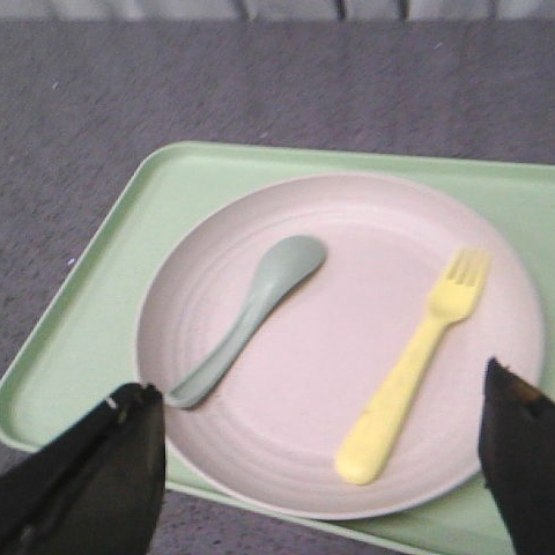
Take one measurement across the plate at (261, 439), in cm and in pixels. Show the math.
Real size ~ 21.9 cm
Edge pixels: (137, 346), (542, 346)
Size in the image = 542 - 137 = 405 px
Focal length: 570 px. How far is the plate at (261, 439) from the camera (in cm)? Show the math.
Distance = focal length * real size / size in the image = 570 * 21.9 / 405 = 30.8 cm
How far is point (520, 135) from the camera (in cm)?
43.7
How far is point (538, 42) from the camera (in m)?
0.516
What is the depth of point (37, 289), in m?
0.406
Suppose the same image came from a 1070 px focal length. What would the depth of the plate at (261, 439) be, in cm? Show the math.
Distance = focal length * real size / size in the image = 1070 * 21.9 / 405 = 57.9 cm
